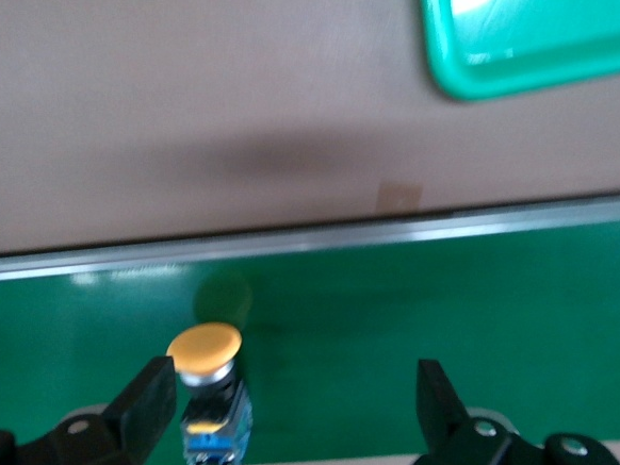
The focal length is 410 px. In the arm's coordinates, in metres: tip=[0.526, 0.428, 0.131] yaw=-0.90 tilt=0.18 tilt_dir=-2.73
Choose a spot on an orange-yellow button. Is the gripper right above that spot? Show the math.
Orange-yellow button: at (205, 347)
Going straight down, the gripper lands at: (312, 295)
Gap right in the picture ~ -0.057 m
Gap up in the picture ~ -0.024 m
Picture right, in the arm's axes = (cos(yaw), sin(yaw)) = (cos(-0.90), sin(-0.90)) = (0.622, -0.783)
Picture up, in the arm's axes = (-sin(yaw), cos(yaw)) = (0.783, 0.622)
Move = gap right * picture right + gap up * picture up = -0.057 * (0.622, -0.783) + (-0.024) * (0.783, 0.622) = (-0.054, 0.030) m
Target = tip + move = (0.526, 0.428) + (-0.054, 0.030) = (0.472, 0.458) m
Length of the move = sqrt((-0.054)**2 + 0.030**2) = 0.062 m
Lined up (within 0.02 m)? 0.062 >= 0.02, so no
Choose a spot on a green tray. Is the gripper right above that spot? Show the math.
Green tray: at (512, 28)
Going straight down, the gripper lands at: (312, 295)
Gap right in the picture ~ 0.118 m
Gap up in the picture ~ 0.144 m
Picture right, in the arm's axes = (cos(yaw), sin(yaw)) = (cos(-0.90), sin(-0.90)) = (0.622, -0.783)
Picture up, in the arm's axes = (-sin(yaw), cos(yaw)) = (0.783, 0.622)
Move = gap right * picture right + gap up * picture up = 0.118 * (0.622, -0.783) + 0.144 * (0.783, 0.622) = (0.186, -0.003) m
Target = tip + move = (0.526, 0.428) + (0.186, -0.003) = (0.712, 0.425) m
Length of the move = sqrt(0.186**2 + (-0.003)**2) = 0.186 m
Lined up (within 0.02 m)? 0.186 >= 0.02, so no
